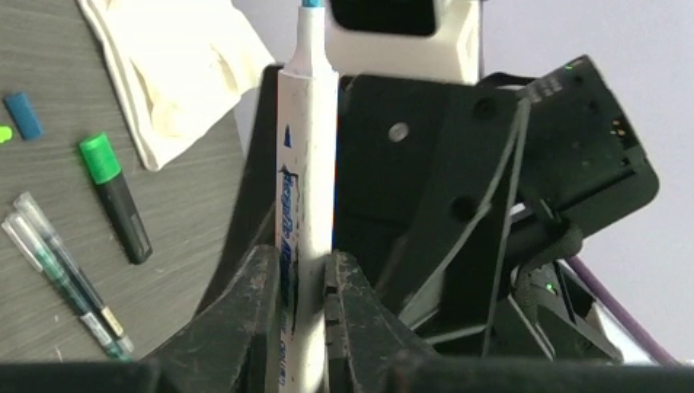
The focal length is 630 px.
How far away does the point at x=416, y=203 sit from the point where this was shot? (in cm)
approx. 20.8 centimeters
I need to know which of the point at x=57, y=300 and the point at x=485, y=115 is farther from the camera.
the point at x=57, y=300
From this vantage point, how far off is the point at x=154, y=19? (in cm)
approx. 54.9 centimeters
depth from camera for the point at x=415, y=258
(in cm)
approx. 17.7 centimeters
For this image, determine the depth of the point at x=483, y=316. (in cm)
approx. 20.2 centimeters
